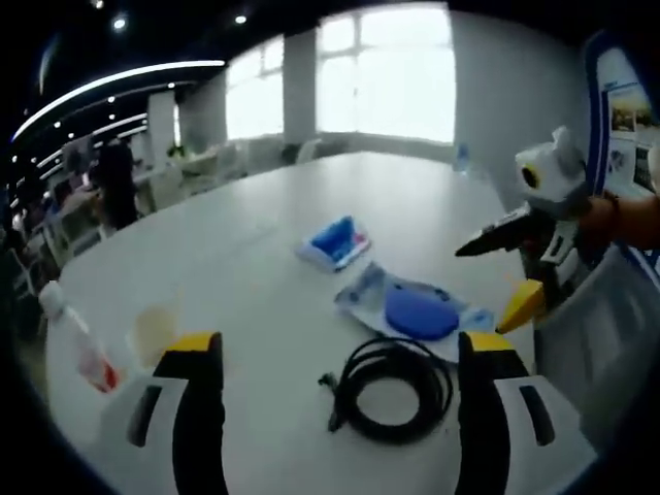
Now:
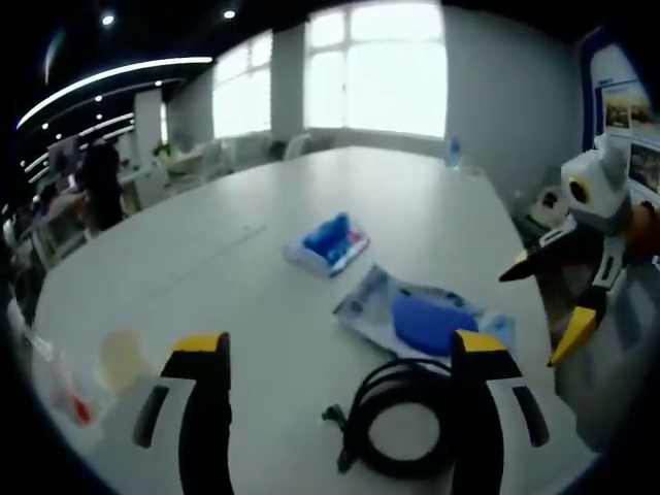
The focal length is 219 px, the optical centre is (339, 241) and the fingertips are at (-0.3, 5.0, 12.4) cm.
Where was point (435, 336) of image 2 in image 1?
[422, 324]
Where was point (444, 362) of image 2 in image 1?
[425, 344]
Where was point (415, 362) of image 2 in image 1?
[395, 341]
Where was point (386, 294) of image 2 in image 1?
[381, 287]
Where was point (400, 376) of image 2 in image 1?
[384, 353]
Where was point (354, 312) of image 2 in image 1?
[351, 301]
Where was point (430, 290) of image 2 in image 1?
[420, 285]
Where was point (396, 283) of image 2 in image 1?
[391, 278]
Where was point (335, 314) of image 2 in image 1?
[336, 302]
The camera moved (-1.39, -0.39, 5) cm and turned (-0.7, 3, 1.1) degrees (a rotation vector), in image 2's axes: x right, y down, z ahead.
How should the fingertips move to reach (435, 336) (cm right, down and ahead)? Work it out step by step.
Same point in image 1: (422, 324)
Lens distortion: too large to triangulate
Depth by eye ≈ 20.3 cm
Right of the camera ≈ 10.4 cm
Down from the camera ≈ 10.2 cm
From the fingertips = (right, down, depth) − fingertips = (10.4, 10.2, 20.3) − (-0.3, 5.0, 12.4) = (10.7, 5.2, 7.9) cm
If I closed now, would that point be between the fingertips? no
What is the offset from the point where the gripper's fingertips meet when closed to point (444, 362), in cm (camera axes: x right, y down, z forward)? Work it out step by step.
Same point in image 1: (425, 344)
Lens distortion: too large to triangulate
Depth by eye ≈ 17.9 cm
Right of the camera ≈ 10.8 cm
Down from the camera ≈ 12.3 cm
From the fingertips = (right, down, depth) − fingertips = (10.8, 12.3, 17.9) − (-0.3, 5.0, 12.4) = (11.1, 7.3, 5.5) cm
If I closed now, would that point be between the fingertips? no
